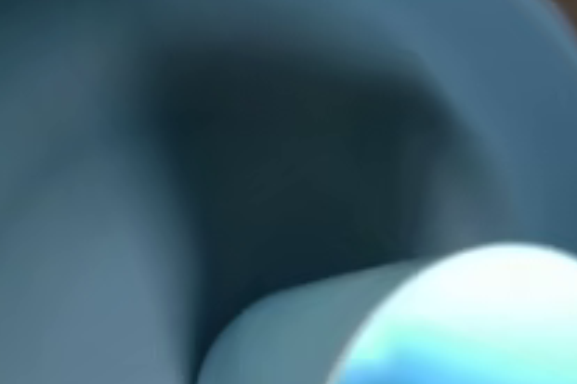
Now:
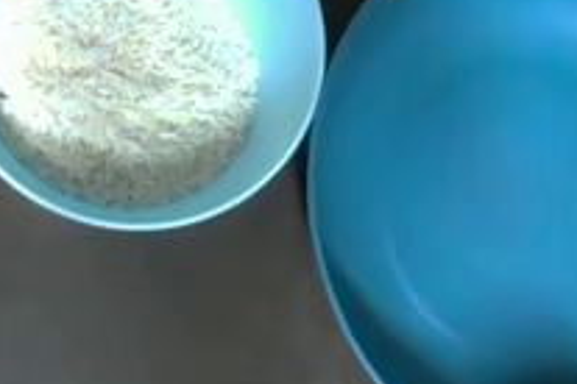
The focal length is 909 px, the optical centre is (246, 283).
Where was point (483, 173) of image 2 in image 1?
[131, 316]
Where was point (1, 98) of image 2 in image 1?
out of view
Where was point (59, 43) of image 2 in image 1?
out of view
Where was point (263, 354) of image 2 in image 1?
out of view
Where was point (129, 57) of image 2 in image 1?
out of view
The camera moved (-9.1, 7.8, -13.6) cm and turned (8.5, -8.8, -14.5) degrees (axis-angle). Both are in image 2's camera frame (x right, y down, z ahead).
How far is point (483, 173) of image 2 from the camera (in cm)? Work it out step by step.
Match in image 1: (131, 316)
Lens distortion: small
Corrected for the turn = (131, 316) rotated by (-8.5, 8.8, 14.5) degrees = (248, 438)
Parallax in y = 438 - 173 = 265 px
Pixels from centre = 438 - 283 = 155 px
Depth = (focal length * move down - pixels from centre * move ahead) / parallax = (909 * 7.8 - 155 * (-13.6)) / 265 = (7090.2 - (-2108)) / 265 = 9198.2 / 265 = 34.7 cm
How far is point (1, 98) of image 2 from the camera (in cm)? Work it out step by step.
Match in image 1: out of view, so can't triangulate
Depth by eye ≈ 29.7 cm
